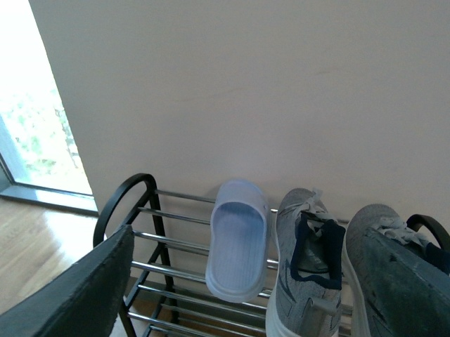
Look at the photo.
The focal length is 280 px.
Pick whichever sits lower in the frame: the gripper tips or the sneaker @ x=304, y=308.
The sneaker @ x=304, y=308.
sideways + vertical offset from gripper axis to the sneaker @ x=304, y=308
Right by 68 millimetres and down by 178 millimetres.
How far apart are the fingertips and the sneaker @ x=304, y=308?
Roughly 211 millimetres.
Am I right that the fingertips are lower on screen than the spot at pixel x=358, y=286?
No.
